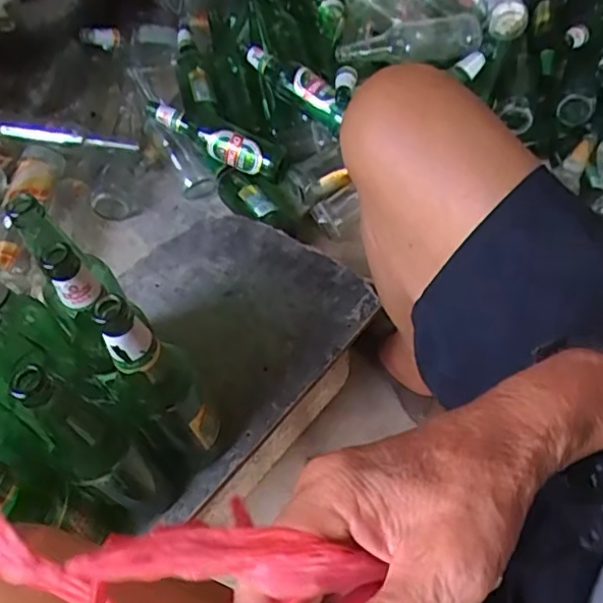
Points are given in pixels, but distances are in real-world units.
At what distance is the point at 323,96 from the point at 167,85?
446mm

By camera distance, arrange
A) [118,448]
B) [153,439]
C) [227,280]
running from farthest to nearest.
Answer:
[227,280] → [153,439] → [118,448]

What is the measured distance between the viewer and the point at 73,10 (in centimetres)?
113.9

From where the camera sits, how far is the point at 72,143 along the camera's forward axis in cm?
106.3

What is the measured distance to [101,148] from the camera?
1079mm

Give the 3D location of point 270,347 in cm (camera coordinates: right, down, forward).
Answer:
(-3.7, 5.5, 70.3)

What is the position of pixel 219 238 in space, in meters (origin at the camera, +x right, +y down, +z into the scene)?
(-0.110, -0.084, 0.791)

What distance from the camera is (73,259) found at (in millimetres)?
455

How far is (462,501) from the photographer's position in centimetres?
21.6

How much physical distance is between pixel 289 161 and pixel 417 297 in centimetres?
57.4

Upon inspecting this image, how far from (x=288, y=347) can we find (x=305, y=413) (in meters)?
0.155

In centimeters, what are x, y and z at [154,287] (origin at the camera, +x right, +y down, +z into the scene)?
(-18.8, -1.8, 75.8)

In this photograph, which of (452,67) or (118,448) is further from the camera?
(452,67)

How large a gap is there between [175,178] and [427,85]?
29.82 inches

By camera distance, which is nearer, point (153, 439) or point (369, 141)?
point (369, 141)

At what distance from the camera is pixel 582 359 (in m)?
0.264

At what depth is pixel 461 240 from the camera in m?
0.436

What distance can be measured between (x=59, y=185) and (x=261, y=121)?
375mm

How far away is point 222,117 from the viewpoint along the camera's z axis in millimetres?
1059

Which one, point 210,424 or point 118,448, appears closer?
point 118,448

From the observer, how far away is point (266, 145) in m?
1.011

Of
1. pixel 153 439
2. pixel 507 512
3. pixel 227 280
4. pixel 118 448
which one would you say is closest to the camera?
pixel 507 512

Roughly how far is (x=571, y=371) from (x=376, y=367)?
2.070 ft
